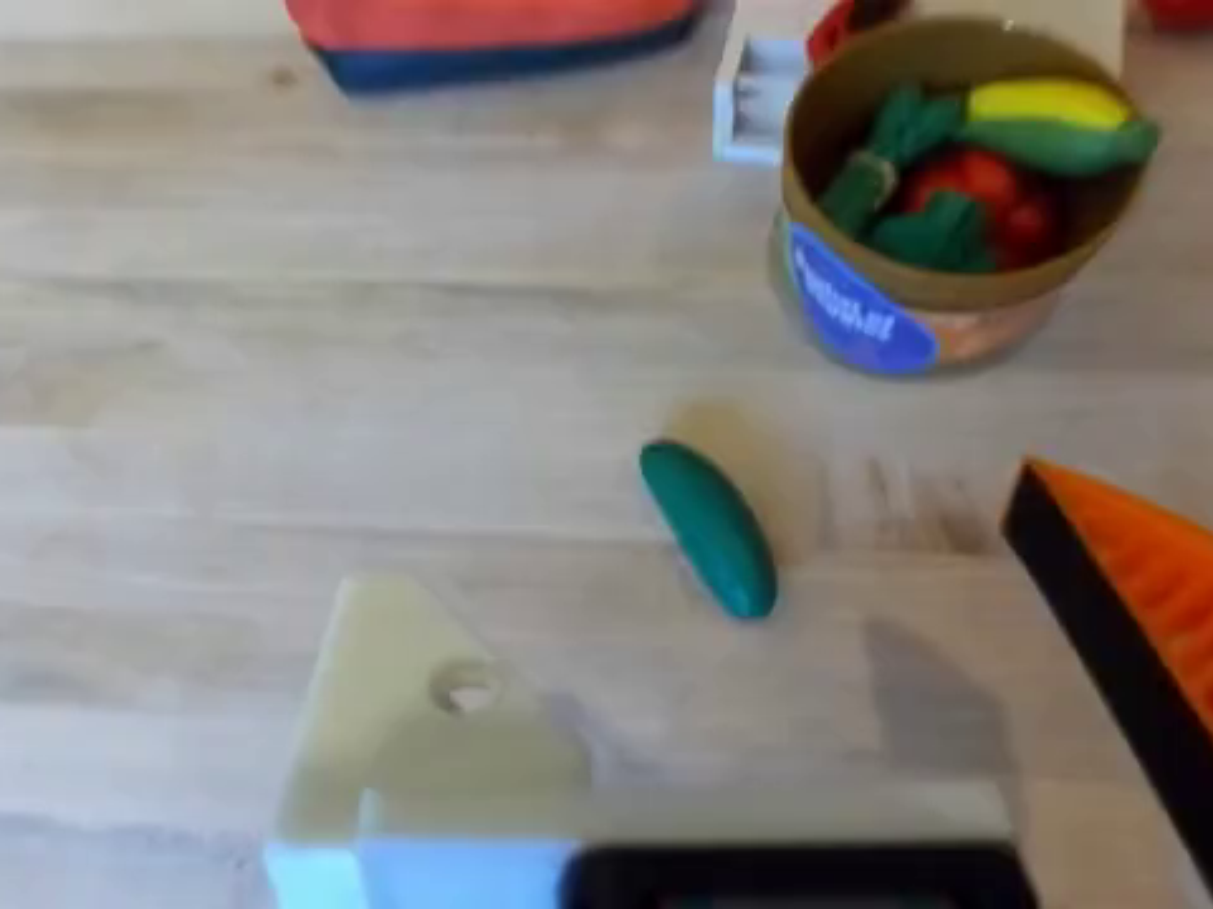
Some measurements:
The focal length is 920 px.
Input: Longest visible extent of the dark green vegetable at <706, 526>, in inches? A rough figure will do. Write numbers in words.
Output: four inches
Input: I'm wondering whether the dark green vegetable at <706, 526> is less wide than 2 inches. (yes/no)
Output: yes
